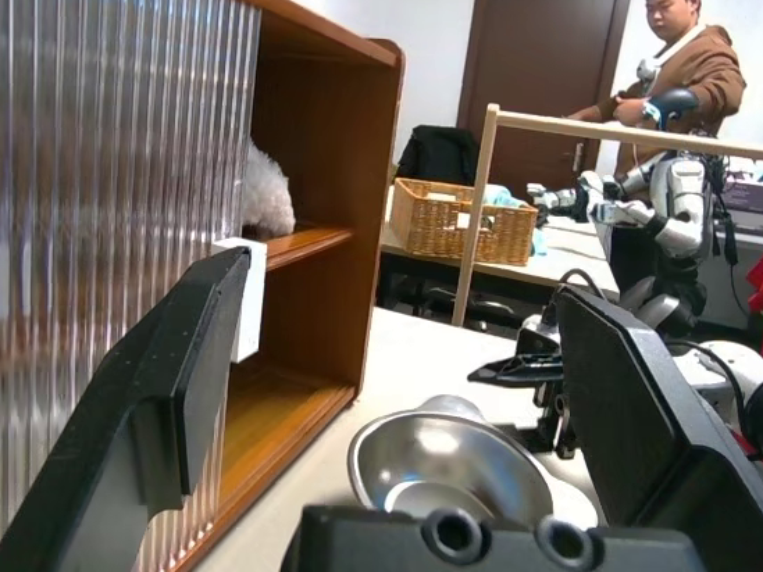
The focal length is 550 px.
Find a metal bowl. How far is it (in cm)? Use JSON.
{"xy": [417, 461], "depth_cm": 42.1}
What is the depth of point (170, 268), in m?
0.264
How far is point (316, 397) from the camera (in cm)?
52.8
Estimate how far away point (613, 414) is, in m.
0.087
